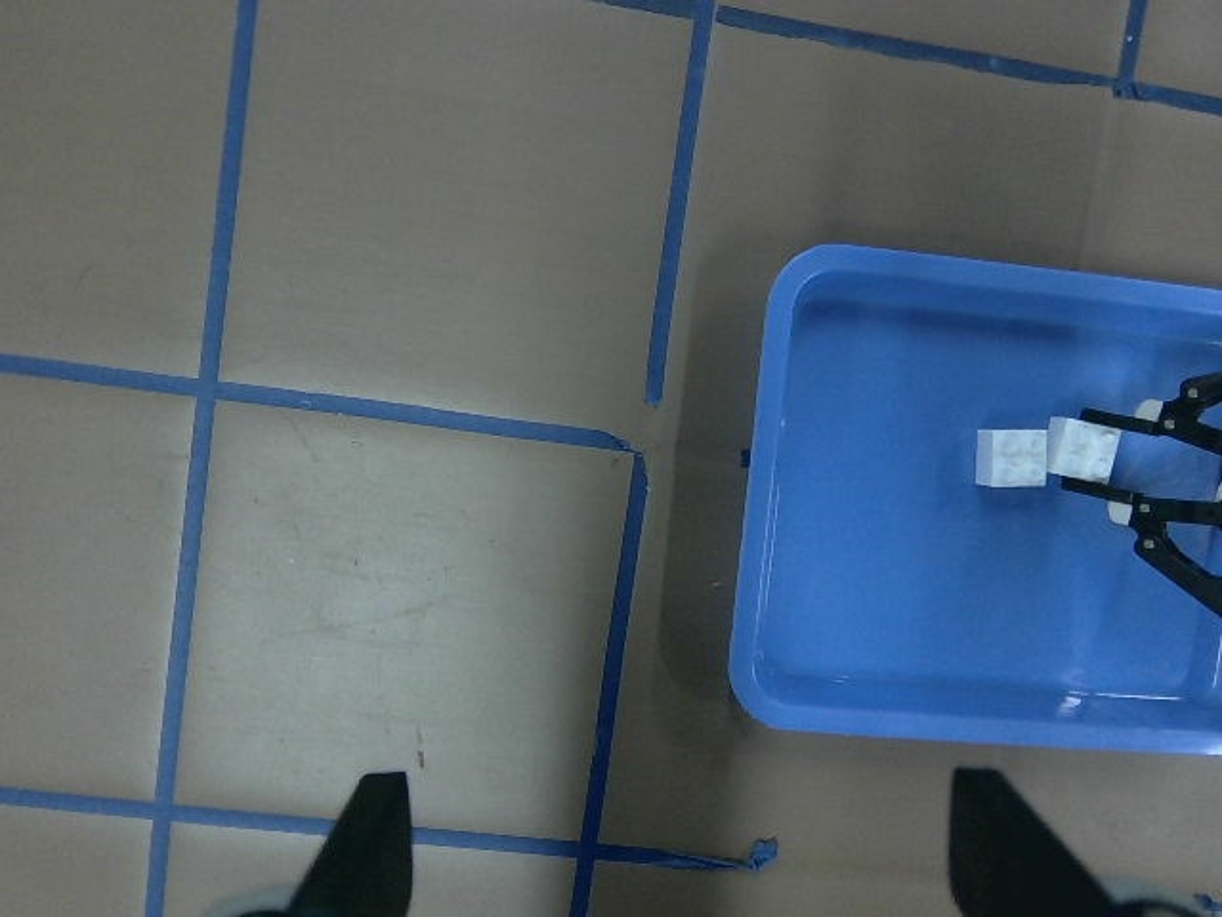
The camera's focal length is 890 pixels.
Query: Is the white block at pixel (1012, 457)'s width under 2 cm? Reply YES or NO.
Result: NO
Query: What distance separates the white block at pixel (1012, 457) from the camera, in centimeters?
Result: I'd estimate 48.3 cm.
